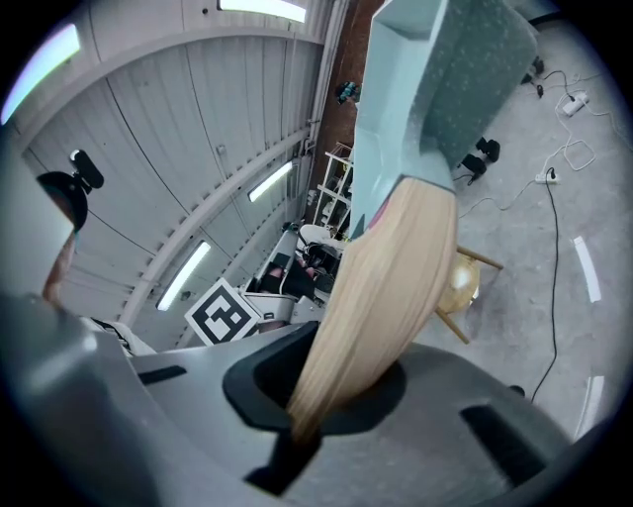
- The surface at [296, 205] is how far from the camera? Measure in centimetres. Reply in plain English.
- From the viewpoint of this photo, the surface at [296, 205] is 491 cm away.
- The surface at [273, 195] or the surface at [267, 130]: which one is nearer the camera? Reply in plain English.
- Of the surface at [273, 195] and the surface at [267, 130], nearest the camera position is the surface at [267, 130].
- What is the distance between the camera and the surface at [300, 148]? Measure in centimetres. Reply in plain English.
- The estimated depth of the surface at [300, 148] from the camera is 336 cm.
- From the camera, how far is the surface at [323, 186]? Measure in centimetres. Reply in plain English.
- The picture puts the surface at [323, 186] at a depth of 376 cm.
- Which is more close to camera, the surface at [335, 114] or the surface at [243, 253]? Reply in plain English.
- Of the surface at [335, 114] and the surface at [243, 253], the camera is closer to the surface at [335, 114].
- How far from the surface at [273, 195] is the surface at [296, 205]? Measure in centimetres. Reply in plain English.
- The Euclidean distance from the surface at [296, 205] to the surface at [273, 195] measures 115 cm.
